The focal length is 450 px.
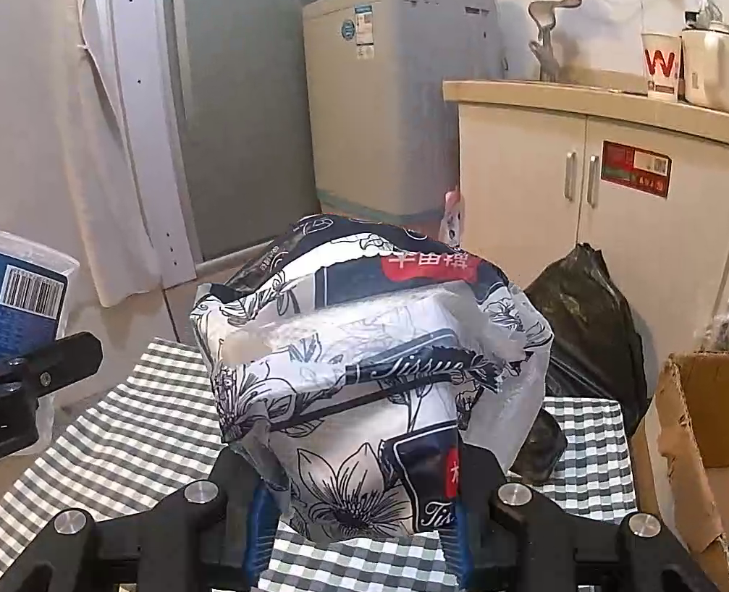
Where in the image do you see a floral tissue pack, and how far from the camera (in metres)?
[373, 379], 0.082 metres

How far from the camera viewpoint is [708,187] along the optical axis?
587 millimetres

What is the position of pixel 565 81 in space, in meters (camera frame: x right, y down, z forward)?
(0.592, -0.627, 1.111)

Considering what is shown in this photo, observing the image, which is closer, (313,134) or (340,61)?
(340,61)

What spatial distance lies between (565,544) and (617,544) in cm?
1.4

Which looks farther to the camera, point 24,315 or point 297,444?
point 24,315

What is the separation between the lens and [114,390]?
1.565ft

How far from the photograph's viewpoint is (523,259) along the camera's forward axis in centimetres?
100.6

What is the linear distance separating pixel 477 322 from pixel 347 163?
1240 mm

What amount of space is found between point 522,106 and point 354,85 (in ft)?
1.572

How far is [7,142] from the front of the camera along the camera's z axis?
82.3cm

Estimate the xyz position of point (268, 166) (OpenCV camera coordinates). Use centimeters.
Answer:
(-31.2, -42.3, 140.4)

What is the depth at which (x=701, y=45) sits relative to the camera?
1.664 ft

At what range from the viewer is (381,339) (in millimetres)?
87

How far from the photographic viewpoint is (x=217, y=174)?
1315mm

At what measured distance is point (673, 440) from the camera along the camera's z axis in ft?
0.814

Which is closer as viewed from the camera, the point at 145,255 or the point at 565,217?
the point at 565,217

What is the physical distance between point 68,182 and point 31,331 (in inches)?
43.68

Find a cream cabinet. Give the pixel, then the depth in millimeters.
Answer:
[597, 198], 792 millimeters
